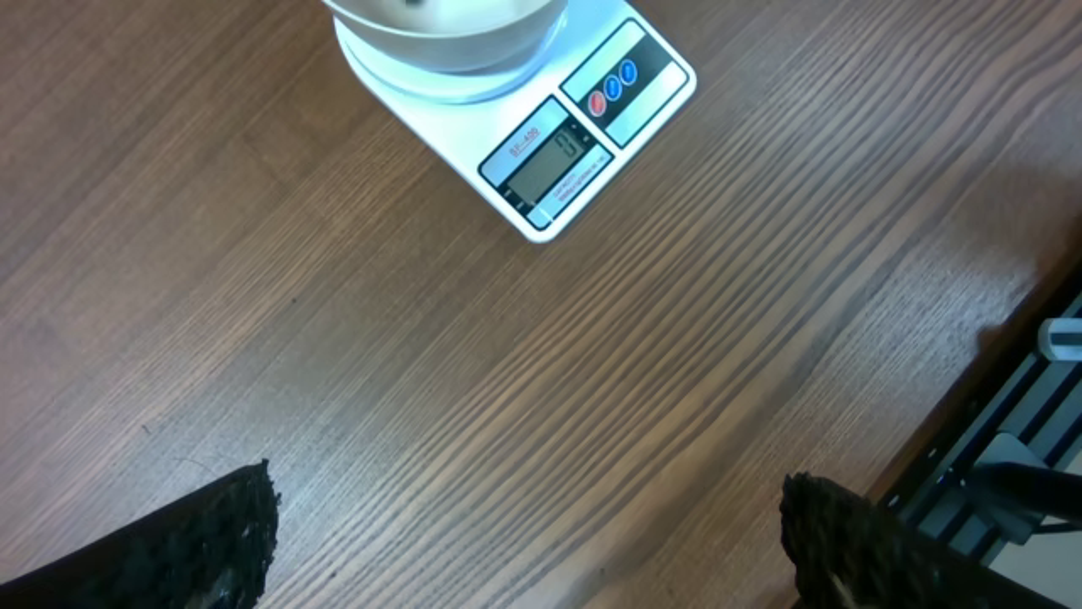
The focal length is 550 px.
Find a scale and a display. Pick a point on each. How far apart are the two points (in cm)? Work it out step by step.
Scale: pixel (538, 124), depth ≈ 32.8 cm
Display: pixel (562, 151), depth ≈ 32.8 cm
Difference across the image ≈ 2.1 cm
Depth difference = 32.8 - 32.8 = 0.0 cm
Distance = sqrt(difference across the image^2 + depth difference^2) = sqrt(2.1^2 + 0.0^2) = 2.1 cm
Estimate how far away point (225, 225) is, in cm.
33.7
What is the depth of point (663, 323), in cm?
33.8
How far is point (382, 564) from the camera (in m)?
0.320
